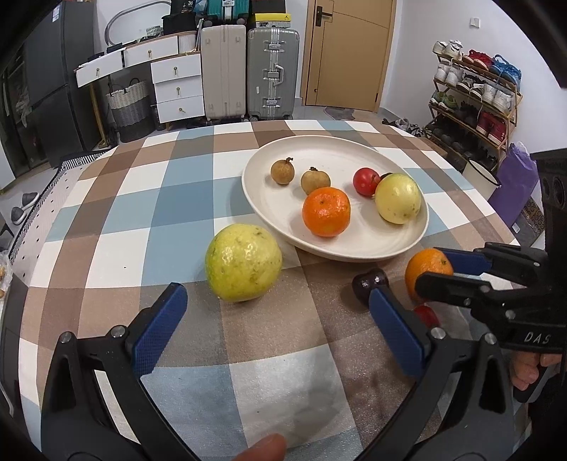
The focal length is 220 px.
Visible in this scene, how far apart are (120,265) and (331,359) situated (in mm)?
185

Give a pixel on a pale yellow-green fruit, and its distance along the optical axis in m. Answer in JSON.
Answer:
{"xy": [398, 199], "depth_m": 0.174}

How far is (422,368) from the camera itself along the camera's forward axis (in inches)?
2.02

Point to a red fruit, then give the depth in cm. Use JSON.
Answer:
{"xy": [366, 181], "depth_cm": 21.3}

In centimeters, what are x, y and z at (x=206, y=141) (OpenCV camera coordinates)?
(-11.2, -12.7, 31.4)

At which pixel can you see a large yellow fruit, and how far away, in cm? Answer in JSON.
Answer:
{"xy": [243, 262], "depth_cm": 11.8}

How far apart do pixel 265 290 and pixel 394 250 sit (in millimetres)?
117

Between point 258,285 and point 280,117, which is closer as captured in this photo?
point 258,285

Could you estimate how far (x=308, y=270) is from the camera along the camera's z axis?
167mm

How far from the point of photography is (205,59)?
1066mm

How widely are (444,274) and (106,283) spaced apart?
0.257m

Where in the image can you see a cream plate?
[269, 213]

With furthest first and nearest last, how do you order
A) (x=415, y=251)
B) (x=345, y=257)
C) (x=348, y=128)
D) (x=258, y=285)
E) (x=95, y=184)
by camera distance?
(x=348, y=128) → (x=95, y=184) → (x=415, y=251) → (x=345, y=257) → (x=258, y=285)

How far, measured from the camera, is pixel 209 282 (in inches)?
4.77

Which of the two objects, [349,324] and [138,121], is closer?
[349,324]

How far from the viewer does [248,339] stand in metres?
0.127

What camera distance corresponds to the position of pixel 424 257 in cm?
12.9

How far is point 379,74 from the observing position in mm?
1744

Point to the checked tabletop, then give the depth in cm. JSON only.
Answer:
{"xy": [117, 220], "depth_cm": 19.1}

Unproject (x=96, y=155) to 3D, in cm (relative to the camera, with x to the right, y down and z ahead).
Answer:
(-138.6, -50.8, 118.2)

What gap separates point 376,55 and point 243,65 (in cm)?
146.4

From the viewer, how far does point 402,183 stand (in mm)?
174
